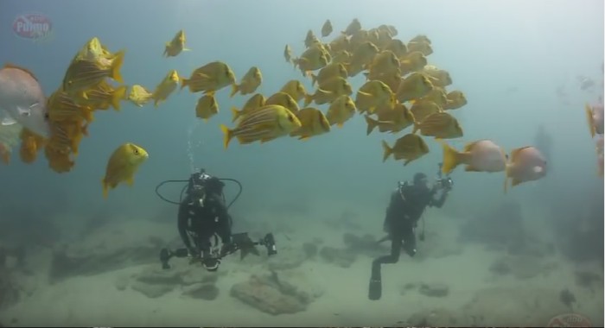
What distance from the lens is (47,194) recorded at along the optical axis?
2266 cm

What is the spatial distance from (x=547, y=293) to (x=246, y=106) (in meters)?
5.85

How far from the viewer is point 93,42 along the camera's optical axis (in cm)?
353

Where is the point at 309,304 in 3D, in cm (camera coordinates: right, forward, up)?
(11, 678, -208)

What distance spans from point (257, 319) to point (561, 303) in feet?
15.3

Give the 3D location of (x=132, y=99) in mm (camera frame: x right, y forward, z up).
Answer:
(-1720, 4633, 652)

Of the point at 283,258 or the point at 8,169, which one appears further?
the point at 8,169

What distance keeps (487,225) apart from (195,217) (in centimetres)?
1166

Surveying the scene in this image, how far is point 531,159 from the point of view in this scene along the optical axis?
4328mm

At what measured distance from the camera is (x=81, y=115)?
376 cm

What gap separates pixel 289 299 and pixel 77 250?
19.6 ft

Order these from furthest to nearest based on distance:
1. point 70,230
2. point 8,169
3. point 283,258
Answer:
point 8,169 > point 70,230 > point 283,258

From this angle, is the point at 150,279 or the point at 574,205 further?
the point at 574,205

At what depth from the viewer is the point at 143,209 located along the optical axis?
66.8ft

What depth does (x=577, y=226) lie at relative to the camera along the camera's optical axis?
12.6m

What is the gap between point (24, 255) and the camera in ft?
31.7

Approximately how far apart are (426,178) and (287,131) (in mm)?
3930

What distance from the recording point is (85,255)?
989cm

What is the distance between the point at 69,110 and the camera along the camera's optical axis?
368cm

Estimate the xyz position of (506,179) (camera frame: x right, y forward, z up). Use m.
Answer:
(2.01, 4.51, -0.15)

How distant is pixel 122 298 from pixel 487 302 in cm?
561

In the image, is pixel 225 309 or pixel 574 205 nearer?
pixel 225 309

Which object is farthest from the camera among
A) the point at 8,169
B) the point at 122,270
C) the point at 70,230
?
the point at 8,169
